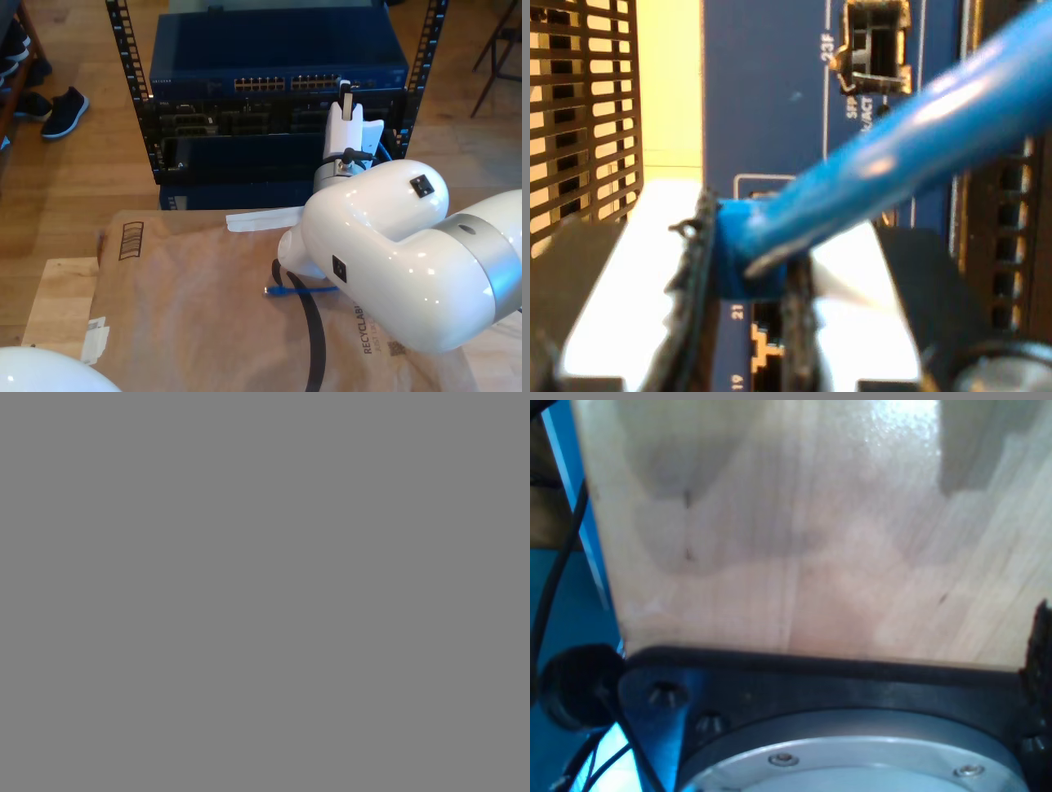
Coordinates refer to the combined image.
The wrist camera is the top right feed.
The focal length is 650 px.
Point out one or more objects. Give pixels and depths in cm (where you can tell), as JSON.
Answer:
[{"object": "switch", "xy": [773, 71], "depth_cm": 11.3}, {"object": "cable", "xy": [922, 148]}]

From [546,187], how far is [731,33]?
0.286 meters

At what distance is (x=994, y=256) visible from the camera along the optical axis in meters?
0.106

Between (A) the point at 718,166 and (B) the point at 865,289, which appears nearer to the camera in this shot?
(B) the point at 865,289

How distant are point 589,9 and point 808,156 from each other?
0.345 meters

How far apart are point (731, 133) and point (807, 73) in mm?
17

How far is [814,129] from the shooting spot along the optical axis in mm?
114

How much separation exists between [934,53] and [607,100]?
376 millimetres

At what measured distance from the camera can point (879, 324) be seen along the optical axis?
0.074 metres

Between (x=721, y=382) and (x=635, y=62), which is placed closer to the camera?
(x=721, y=382)

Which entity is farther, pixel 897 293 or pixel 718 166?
pixel 718 166

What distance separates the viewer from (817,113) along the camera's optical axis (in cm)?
11.3

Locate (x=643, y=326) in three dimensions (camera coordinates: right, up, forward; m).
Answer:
(-0.016, -0.014, 0.072)

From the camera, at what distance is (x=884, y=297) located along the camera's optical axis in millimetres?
79

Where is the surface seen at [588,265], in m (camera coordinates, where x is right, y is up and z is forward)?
(-0.026, -0.009, 0.083)

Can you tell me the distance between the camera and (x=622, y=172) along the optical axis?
48.4 cm

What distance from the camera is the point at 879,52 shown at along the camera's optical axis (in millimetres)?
109

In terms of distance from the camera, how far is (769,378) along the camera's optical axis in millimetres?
124
